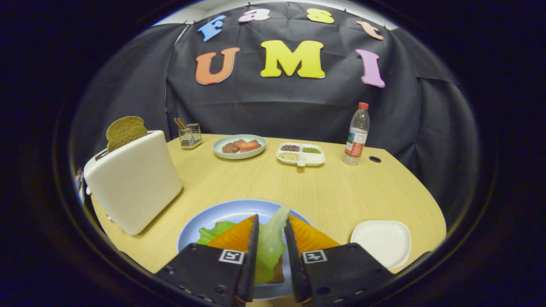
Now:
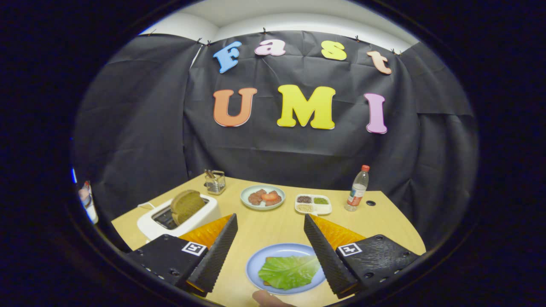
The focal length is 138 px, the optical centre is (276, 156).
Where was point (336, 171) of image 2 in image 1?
[331, 123]
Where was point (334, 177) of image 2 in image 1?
[329, 129]
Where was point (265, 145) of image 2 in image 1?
[248, 97]
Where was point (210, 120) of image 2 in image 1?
[192, 82]
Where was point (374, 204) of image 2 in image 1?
[379, 160]
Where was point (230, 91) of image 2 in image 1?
[213, 53]
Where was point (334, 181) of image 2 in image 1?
[329, 134]
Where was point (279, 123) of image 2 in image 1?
[262, 73]
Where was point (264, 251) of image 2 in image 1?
[221, 210]
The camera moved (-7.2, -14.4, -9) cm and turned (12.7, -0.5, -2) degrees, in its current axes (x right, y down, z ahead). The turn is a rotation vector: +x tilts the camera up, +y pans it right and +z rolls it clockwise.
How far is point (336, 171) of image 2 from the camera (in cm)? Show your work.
Same point in image 1: (331, 123)
Lens distortion: too large to triangulate
Estimated depth: about 82.3 cm
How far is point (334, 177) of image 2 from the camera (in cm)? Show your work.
Same point in image 1: (329, 129)
Lens distortion: too large to triangulate
Estimated depth: about 83.3 cm
